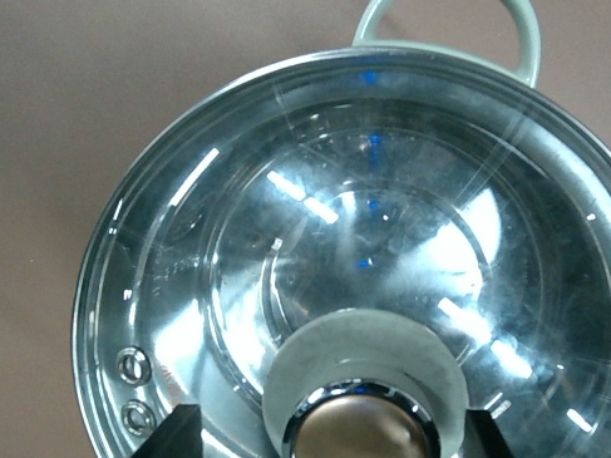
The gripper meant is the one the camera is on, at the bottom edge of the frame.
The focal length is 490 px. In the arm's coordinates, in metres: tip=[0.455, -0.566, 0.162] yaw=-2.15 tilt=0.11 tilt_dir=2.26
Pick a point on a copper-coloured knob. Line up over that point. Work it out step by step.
Copper-coloured knob: pixel (363, 447)
Where the gripper would land: (333, 437)
Offset right in the image ≈ 0.011 m
Offset up in the image ≈ 0.009 m (measured in the arm's xy plane; from this camera angle, the point appears below the landing spot)
Image right, in the arm's axes = (cos(yaw), sin(yaw)) = (cos(-2.15), sin(-2.15)) = (-0.547, -0.837)
Image up, in the arm's axes = (-sin(yaw), cos(yaw)) = (0.837, -0.547)
Move = offset right × image right + offset up × image up = 0.011 × (-0.547, -0.837) + 0.009 × (0.837, -0.547) = (0.002, -0.014) m
New position = tip + move = (0.455, -0.566) + (0.002, -0.014) = (0.457, -0.580) m
Distance to move = √(0.002² + (-0.014)²) = 0.014 m
Lined up already (within 0.02 m)? 0.014 < 0.02, so yes
